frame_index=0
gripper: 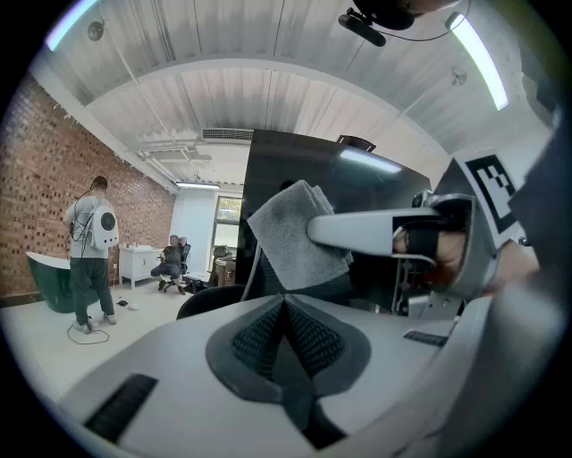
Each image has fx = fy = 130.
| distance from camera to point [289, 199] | 0.13 m |
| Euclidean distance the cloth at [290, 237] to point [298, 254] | 0.02 m |
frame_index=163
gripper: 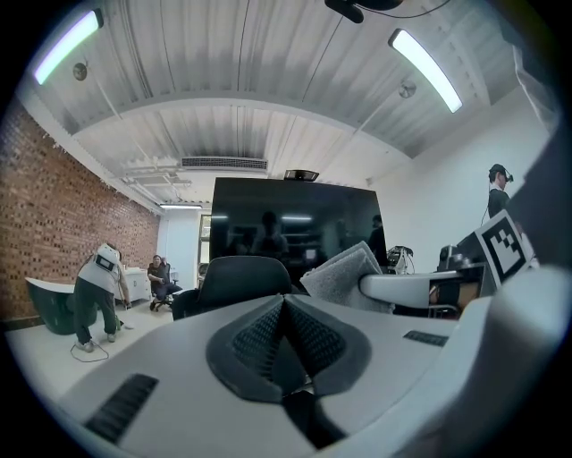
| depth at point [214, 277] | 0.40 m |
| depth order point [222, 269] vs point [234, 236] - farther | point [234, 236] |
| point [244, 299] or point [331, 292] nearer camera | point [331, 292] |
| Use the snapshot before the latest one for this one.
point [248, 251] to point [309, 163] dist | 0.43 m |
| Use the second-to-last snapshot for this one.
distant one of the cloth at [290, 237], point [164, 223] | point [164, 223] |
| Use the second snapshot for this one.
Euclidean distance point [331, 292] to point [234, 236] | 0.64 m |
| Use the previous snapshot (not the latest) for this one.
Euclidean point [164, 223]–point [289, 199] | 4.42 m |
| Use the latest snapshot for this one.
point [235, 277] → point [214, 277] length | 0.08 m |
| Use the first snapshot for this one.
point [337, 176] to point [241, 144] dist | 1.77 m |
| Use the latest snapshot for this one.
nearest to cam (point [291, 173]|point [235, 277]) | point [235, 277] |
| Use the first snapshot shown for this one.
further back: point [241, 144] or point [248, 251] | point [241, 144] |
